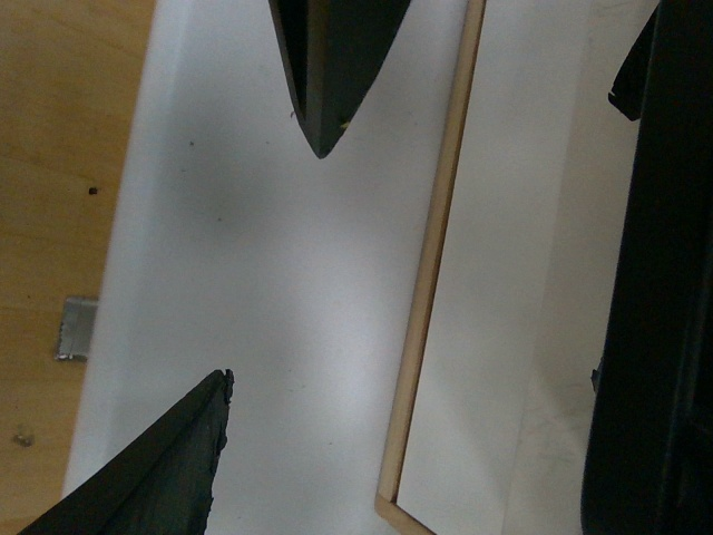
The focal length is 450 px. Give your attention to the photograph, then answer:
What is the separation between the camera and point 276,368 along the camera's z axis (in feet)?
0.709

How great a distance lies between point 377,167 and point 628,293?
0.185m

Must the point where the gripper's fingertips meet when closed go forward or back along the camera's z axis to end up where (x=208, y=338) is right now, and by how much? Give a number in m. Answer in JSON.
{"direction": "forward", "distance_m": 0.095}

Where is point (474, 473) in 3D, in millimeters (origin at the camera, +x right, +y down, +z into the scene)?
(60, 102, 225)

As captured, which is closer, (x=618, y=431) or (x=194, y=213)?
(x=618, y=431)

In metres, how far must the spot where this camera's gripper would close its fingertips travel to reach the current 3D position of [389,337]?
0.160

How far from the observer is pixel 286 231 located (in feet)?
0.703

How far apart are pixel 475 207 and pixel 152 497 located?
22.1cm

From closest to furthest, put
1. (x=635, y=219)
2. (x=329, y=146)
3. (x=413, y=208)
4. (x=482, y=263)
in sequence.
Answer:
(x=635, y=219) → (x=329, y=146) → (x=482, y=263) → (x=413, y=208)

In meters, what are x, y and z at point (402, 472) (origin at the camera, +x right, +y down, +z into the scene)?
(0.027, 0.116, 0.258)

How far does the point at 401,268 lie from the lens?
26.2 cm

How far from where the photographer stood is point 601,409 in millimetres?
76

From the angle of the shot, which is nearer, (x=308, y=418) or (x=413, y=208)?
(x=308, y=418)

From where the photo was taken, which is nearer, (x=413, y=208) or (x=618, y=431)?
(x=618, y=431)

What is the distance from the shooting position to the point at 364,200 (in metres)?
0.241

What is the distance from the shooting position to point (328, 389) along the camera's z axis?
23.5cm

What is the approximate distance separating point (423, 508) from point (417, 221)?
16.3cm

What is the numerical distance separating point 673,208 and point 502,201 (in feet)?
0.579

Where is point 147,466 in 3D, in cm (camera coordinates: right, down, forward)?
(-3.4, 3.1, 7.1)

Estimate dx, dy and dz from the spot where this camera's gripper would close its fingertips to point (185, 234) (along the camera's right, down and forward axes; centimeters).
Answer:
(-8.1, -3.9, 8.7)

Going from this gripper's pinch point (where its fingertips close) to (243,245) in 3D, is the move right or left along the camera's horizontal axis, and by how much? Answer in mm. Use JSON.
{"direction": "left", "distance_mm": 60}

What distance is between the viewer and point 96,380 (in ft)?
0.571

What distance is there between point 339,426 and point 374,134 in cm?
16.0

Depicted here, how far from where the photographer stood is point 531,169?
0.752 feet

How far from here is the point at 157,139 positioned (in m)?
0.180

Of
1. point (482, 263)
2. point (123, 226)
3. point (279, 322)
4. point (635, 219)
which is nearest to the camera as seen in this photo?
point (635, 219)

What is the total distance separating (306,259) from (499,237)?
0.103 metres
